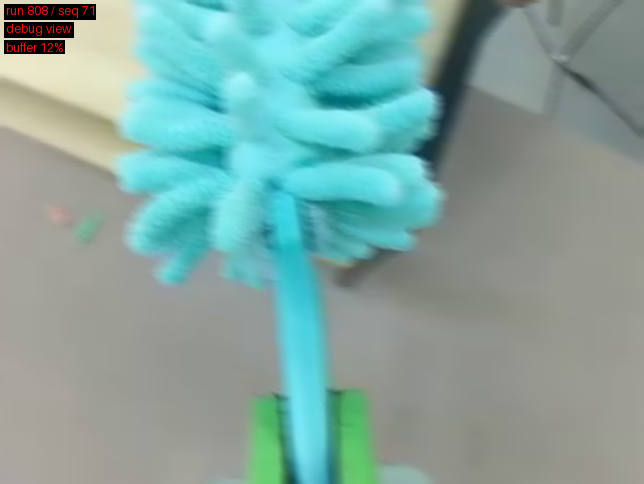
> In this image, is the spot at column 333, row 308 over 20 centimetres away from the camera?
yes
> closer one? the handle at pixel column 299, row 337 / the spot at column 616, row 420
I'd say the handle at pixel column 299, row 337.
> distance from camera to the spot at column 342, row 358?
Looks like 53.6 centimetres.
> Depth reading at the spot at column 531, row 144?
It's 53.5 centimetres away.
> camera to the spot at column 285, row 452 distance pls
The spot at column 285, row 452 sits about 11.8 centimetres away.
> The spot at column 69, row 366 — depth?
That's 53.4 centimetres.
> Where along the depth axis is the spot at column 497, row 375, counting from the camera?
About 52.0 centimetres.
